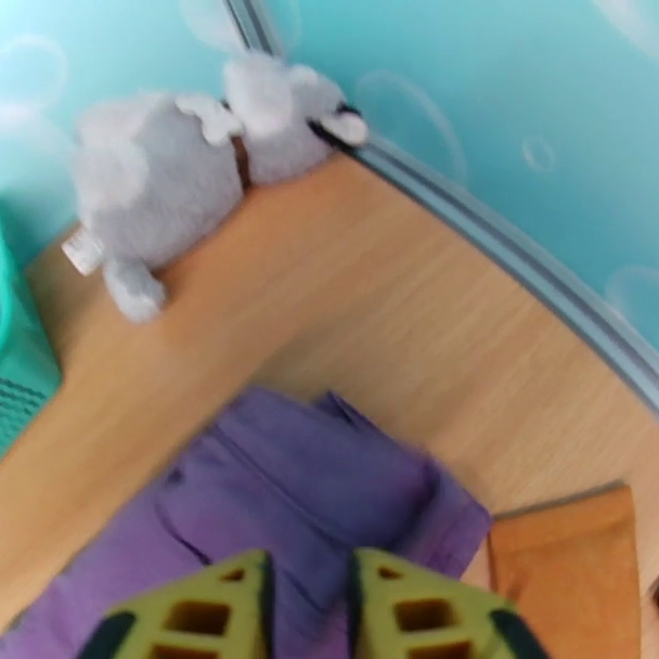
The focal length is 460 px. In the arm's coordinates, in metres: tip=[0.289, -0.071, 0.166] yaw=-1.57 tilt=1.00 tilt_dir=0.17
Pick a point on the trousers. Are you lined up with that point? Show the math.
Trousers: at (300, 499)
Where the gripper would land, going straight down: (392, 566)
Error right in the picture ~ -0.047 m
Error up in the picture ~ 0.040 m
Picture right, in the arm's axes = (cos(yaw), sin(yaw)) = (cos(-1.57), sin(-1.57)) = (0.001, -1.000)
Picture up, in the arm's axes = (-sin(yaw), cos(yaw)) = (1.000, 0.001)
Move = error right * picture right + error up * picture up = -0.047 * (0.001, -1.000) + 0.040 * (1.000, 0.001) = (0.040, 0.047) m
New position = tip + move = (0.289, -0.071) + (0.040, 0.047) = (0.329, -0.024) m
Length of the move = sqrt(0.040**2 + 0.047**2) = 0.062 m
Lined up (within 0.02 m)? 0.062 >= 0.02, so no
